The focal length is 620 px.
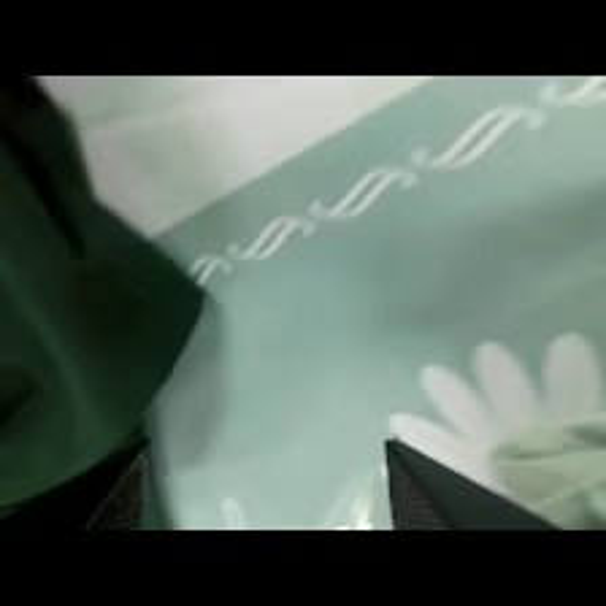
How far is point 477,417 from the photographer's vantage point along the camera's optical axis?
0.202m

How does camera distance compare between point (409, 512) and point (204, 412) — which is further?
point (204, 412)

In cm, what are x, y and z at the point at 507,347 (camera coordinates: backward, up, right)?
(-18.7, -0.3, 7.4)

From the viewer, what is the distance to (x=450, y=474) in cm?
16.5

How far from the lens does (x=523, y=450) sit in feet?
0.651

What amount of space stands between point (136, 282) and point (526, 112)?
0.485 feet

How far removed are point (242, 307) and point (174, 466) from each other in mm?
94

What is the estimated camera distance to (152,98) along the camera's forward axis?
212 mm

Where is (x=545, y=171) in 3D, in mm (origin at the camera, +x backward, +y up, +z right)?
(-163, 43, 74)

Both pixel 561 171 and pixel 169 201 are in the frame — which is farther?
pixel 169 201

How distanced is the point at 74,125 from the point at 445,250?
0.468 ft

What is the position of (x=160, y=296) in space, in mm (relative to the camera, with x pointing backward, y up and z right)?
(-242, 16, -40)

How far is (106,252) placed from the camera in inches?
9.61

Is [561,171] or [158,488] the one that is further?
[158,488]

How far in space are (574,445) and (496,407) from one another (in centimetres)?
2.5

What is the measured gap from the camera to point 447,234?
0.598 ft

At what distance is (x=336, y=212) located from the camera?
196 millimetres

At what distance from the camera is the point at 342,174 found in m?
0.190

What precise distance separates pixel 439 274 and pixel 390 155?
0.126 feet

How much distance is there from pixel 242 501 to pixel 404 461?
0.112 meters

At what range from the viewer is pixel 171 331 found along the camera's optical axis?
0.247 meters
